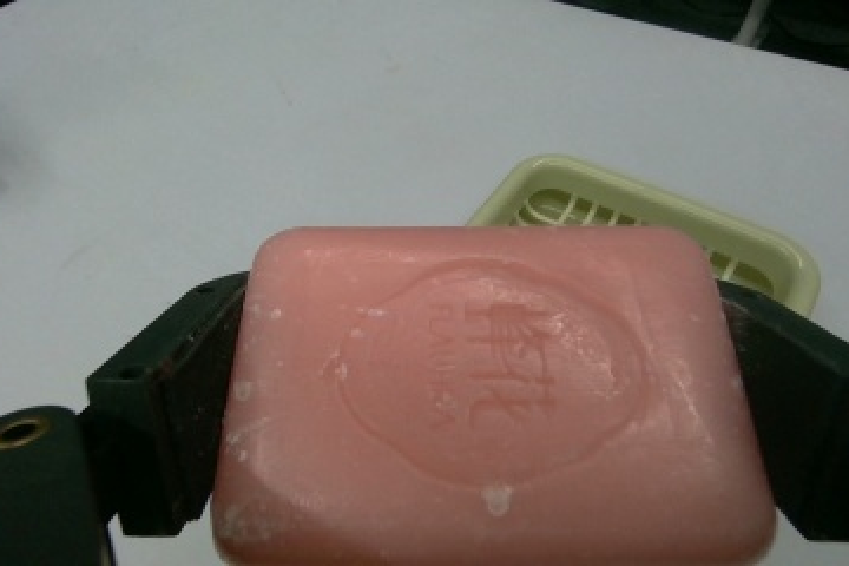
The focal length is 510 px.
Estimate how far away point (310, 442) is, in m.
0.07
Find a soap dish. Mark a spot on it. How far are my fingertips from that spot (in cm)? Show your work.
Where the fingertips would meet: pixel (466, 312), depth ≈ 11.2 cm
Soap dish: pixel (557, 192), depth ≈ 23.1 cm
Ahead = object depth - fingertip depth = 23.1 - 11.2 = 11.9 cm
Right of the fingertips ≈ 5.1 cm
Down from the fingertips ≈ -4.7 cm
Total distance = √(ahead² + right² + down²) = √(11.9² + 5.1² + (-4.7)²) = 13.8 cm
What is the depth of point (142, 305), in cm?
24.1
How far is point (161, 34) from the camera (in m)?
0.39
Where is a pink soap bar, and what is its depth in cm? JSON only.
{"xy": [486, 411], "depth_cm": 6.7}
